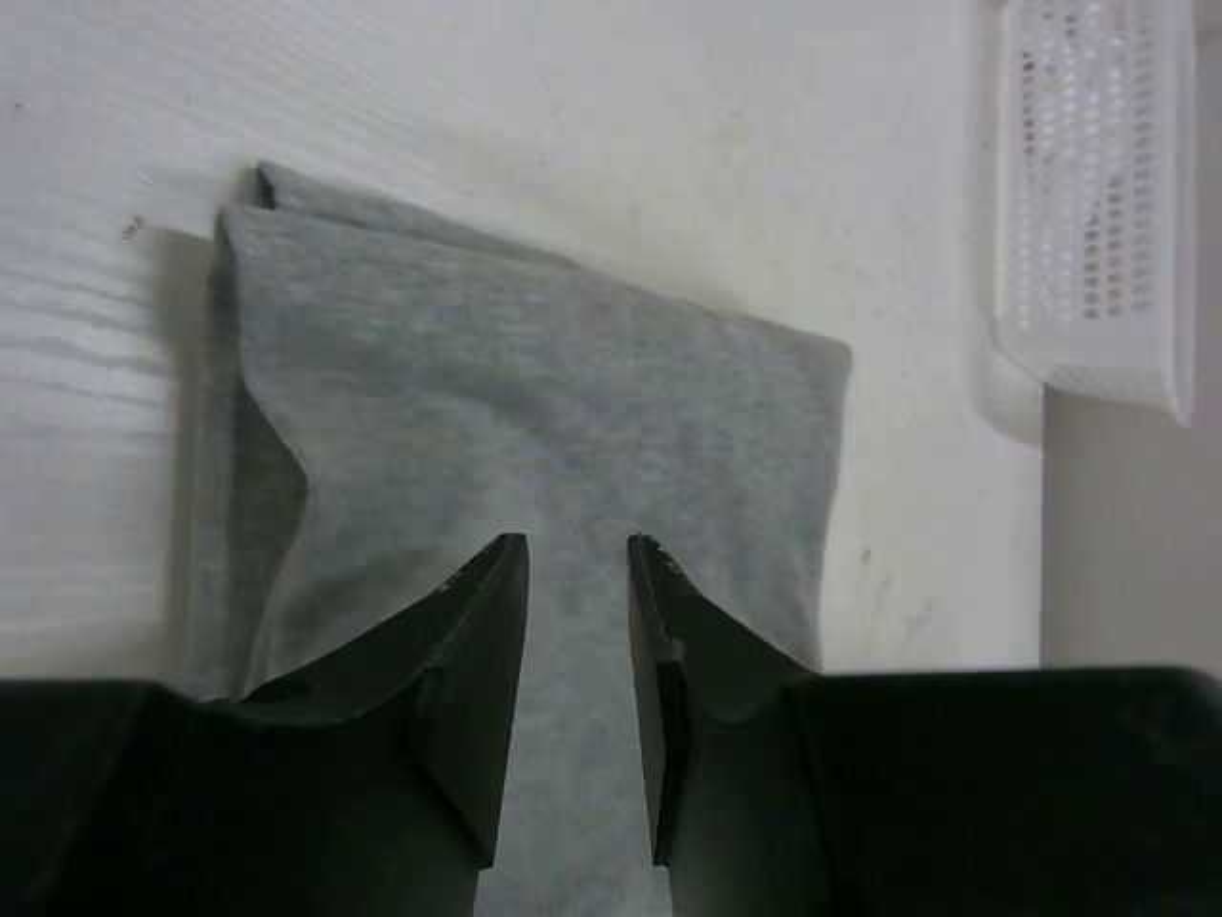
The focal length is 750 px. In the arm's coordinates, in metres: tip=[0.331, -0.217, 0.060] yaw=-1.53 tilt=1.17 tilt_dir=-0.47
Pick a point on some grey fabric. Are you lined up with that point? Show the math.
Grey fabric: pixel (426, 386)
Going straight down, the gripper lands at: (428, 544)
Offset right in the picture ≈ -0.017 m
Offset up in the picture ≈ 0.035 m
Picture right, in the arm's axes = (cos(yaw), sin(yaw)) = (cos(-1.53), sin(-1.53)) = (0.041, -0.999)
Picture up, in the arm's axes = (-sin(yaw), cos(yaw)) = (0.999, 0.041)
Move = offset right × picture right + offset up × picture up = -0.017 × (0.041, -0.999) + 0.035 × (0.999, 0.041) = (0.034, 0.018) m
Goal = tip + move = (0.331, -0.217) + (0.034, 0.018) = (0.365, -0.199) m
Distance to move = √(0.034² + 0.018²) = 0.038 m
Lined up (within 0.02 m)? 0.038 ≥ 0.02, so no
